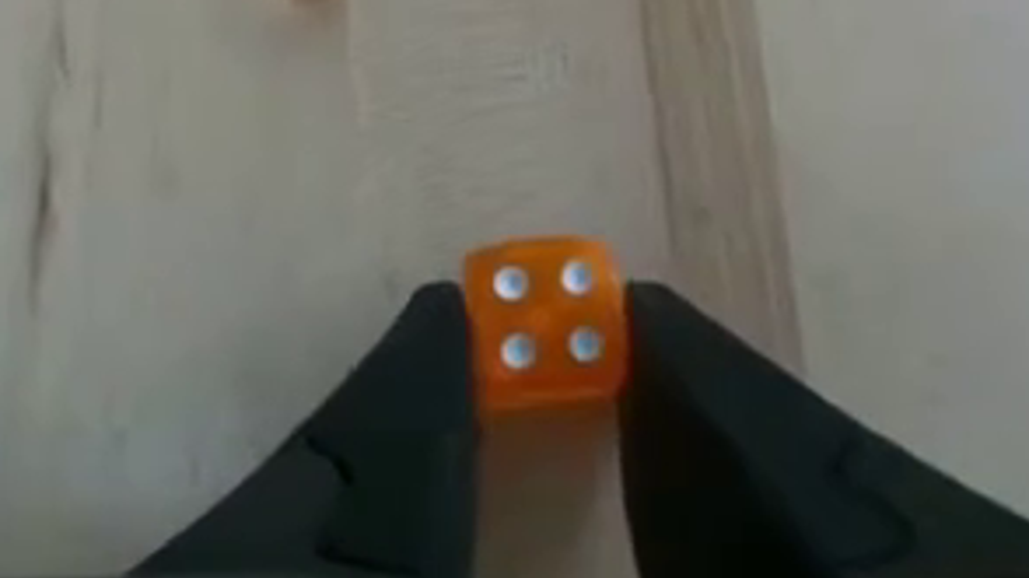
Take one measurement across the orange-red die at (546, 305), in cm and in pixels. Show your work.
Physical span ≈ 1.4 cm
Edge pixels: (538, 241), (558, 401)
Span in the image = sqrt((558 - 538)^2 + (401 - 241)^2) = 161 px
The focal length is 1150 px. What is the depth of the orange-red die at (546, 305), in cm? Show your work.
Distance = focal length * physical span / span in the image = 1150 * 1.4 / 161 = 10.0 cm
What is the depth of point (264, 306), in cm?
11.5
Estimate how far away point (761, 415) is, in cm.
8.0
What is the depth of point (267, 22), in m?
0.125
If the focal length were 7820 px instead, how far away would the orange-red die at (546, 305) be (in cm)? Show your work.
Distance = focal length * physical span / span in the image = 7820 * 1.4 / 161 = 68.0 cm
